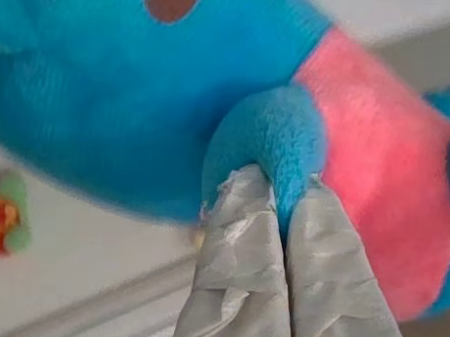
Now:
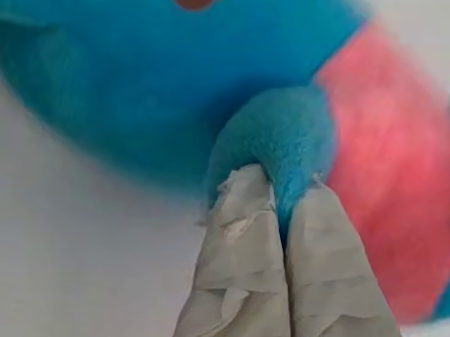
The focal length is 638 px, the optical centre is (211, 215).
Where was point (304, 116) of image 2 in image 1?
moved
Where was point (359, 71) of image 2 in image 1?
moved
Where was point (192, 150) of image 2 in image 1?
moved
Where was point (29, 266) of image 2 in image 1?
out of view
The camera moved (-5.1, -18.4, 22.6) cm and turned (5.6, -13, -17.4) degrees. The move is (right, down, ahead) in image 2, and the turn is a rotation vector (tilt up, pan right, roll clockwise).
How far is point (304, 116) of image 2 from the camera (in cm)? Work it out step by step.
In image 1: it moved, so can't triangulate
Estimated depth ≈ 13.7 cm
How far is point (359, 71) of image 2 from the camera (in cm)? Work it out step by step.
In image 1: it moved, so can't triangulate
Estimated depth ≈ 15.7 cm
